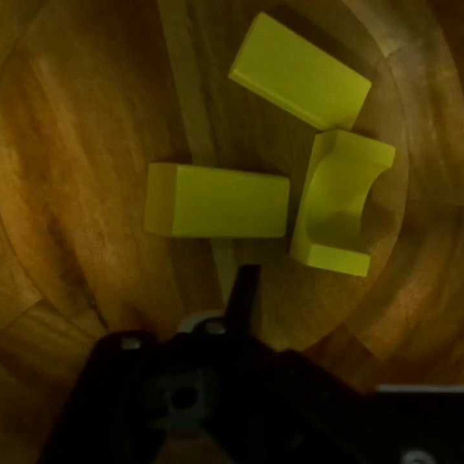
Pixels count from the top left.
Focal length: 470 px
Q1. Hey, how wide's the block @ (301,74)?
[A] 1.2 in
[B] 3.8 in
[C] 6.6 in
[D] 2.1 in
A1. A

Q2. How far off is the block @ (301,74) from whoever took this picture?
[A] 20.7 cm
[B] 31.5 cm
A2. A

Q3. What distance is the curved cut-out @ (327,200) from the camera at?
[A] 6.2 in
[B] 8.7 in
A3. B

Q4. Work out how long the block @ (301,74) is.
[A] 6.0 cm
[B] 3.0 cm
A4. A

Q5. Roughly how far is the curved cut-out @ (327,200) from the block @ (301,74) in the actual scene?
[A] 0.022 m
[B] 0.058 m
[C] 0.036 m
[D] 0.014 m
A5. B

